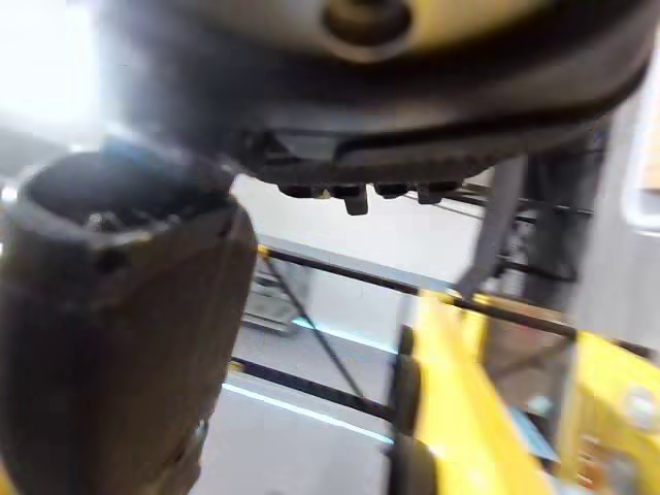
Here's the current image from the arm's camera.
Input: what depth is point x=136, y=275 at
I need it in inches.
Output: 2.0
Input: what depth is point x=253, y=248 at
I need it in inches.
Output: 3.0
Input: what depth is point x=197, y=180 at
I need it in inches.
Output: 2.4
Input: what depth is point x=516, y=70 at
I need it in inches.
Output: 1.9
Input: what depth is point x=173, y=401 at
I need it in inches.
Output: 2.7
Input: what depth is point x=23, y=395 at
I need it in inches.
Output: 1.9
